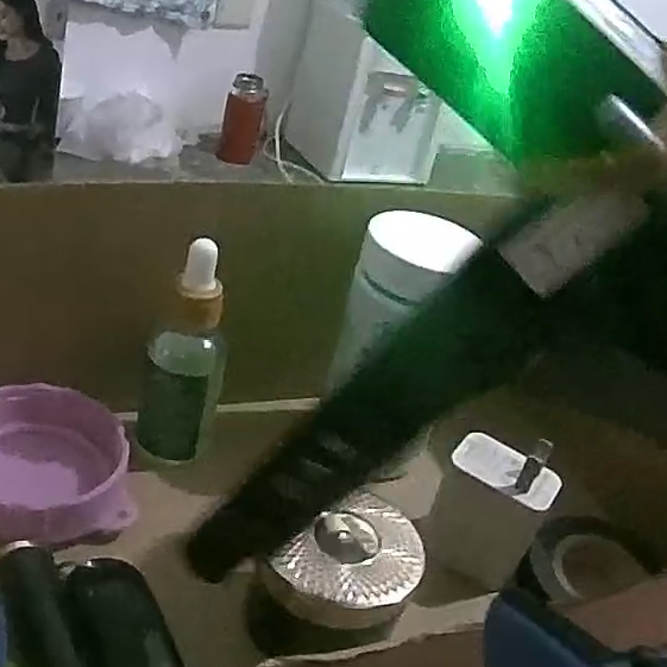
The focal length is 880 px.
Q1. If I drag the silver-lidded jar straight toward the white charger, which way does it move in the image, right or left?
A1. right

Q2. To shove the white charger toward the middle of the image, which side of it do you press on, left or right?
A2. right

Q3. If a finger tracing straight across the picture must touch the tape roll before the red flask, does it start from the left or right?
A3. right

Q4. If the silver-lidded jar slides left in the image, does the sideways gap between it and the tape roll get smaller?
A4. no

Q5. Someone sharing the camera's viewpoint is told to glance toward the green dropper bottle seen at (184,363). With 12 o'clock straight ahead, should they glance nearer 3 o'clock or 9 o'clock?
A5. 9 o'clock

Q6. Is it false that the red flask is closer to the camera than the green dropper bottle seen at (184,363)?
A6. yes

